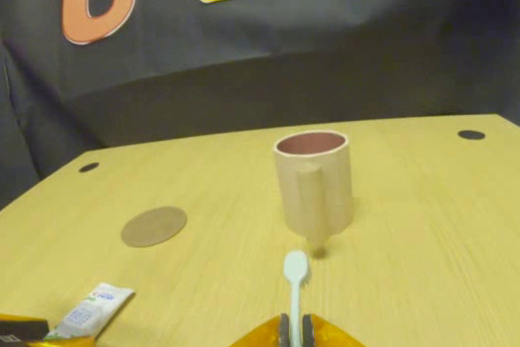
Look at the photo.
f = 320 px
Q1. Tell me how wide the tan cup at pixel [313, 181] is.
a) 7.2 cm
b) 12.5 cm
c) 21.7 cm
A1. a

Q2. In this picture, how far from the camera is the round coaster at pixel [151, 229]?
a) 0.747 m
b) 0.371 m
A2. b

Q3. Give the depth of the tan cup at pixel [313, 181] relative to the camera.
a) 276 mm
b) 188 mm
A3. a

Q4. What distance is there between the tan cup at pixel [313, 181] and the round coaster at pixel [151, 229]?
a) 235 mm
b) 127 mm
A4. a

